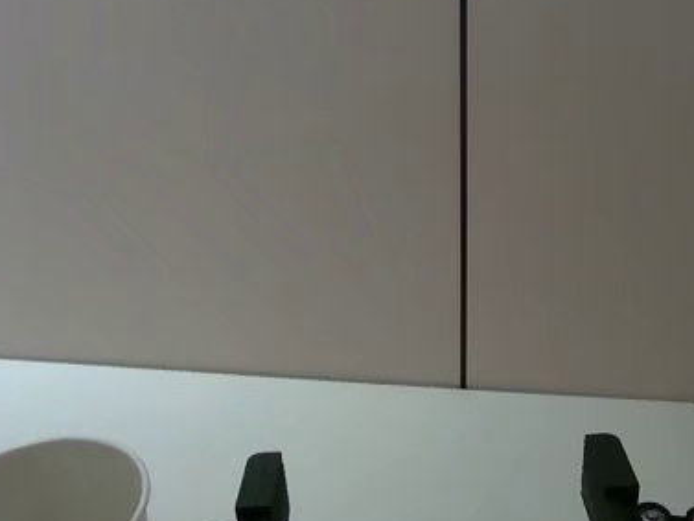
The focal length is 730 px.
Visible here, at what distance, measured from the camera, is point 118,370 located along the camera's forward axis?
1.933ft

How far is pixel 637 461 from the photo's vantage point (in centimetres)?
45.0

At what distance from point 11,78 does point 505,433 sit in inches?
16.08

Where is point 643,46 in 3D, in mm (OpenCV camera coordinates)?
(170, -123, 400)

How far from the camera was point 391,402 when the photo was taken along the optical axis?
0.527 meters

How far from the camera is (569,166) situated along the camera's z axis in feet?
1.450

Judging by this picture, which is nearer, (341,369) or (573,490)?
(573,490)

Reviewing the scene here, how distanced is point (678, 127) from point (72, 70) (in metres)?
0.387

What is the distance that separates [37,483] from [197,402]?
21.9 centimetres

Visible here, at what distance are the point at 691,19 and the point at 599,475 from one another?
0.330 metres

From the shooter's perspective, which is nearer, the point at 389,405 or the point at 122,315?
the point at 389,405

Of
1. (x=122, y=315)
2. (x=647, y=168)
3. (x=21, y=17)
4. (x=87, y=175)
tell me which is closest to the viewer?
(x=647, y=168)

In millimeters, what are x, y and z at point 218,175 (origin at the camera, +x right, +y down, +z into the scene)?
(-86, -58, 502)

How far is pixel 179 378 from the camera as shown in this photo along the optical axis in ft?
1.885

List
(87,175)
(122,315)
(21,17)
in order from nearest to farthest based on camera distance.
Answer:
(21,17) < (87,175) < (122,315)

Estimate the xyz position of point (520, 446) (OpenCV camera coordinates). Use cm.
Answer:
(11.5, 12.3, 47.3)

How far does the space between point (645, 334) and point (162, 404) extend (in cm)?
34.7

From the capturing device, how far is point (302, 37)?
0.446 metres

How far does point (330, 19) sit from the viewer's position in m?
0.438

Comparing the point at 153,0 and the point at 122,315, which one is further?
the point at 122,315

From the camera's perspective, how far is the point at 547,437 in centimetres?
47.7

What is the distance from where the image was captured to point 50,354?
606 mm

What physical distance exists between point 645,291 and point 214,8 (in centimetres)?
33.0
